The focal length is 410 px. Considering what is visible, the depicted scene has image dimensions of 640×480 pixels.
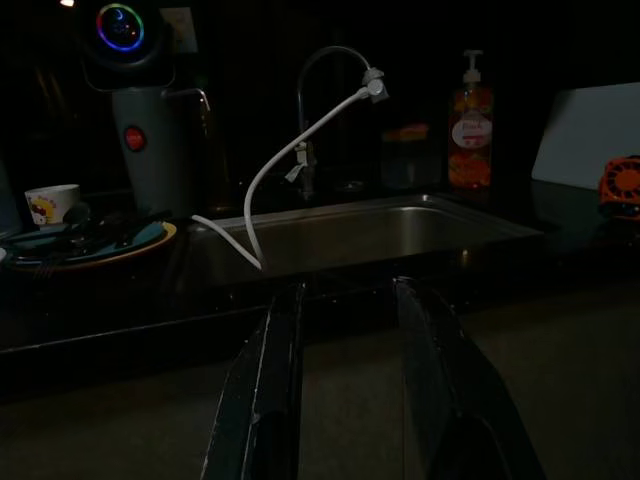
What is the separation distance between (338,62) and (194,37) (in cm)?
29.9

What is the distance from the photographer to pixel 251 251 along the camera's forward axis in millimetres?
802

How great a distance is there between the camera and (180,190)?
764 mm

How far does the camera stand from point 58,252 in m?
0.51

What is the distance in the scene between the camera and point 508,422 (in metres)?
0.06

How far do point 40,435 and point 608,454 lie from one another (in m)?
0.75

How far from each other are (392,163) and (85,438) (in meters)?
0.74

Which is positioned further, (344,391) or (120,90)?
(120,90)

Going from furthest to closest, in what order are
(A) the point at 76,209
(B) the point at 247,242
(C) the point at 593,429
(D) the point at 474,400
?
(B) the point at 247,242 → (A) the point at 76,209 → (C) the point at 593,429 → (D) the point at 474,400

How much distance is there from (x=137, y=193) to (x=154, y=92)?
18.5cm

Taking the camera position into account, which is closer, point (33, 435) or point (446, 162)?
point (33, 435)

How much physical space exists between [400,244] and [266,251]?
28.8 centimetres

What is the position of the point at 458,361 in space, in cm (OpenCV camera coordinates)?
(2.5, 2.3, 7.4)

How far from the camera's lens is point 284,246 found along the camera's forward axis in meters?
0.84

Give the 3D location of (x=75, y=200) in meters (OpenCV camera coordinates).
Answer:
(-0.440, -0.062, 0.724)

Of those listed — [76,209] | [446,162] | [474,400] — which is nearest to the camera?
[474,400]

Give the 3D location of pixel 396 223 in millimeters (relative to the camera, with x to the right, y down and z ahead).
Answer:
(167, -25, 874)

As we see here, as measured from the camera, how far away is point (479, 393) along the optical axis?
6.8 cm

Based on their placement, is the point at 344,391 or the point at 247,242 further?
the point at 247,242

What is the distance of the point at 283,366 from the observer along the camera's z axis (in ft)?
0.24

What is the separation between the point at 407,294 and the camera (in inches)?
3.85

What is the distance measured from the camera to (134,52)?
0.68m

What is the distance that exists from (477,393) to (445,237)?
76.5cm
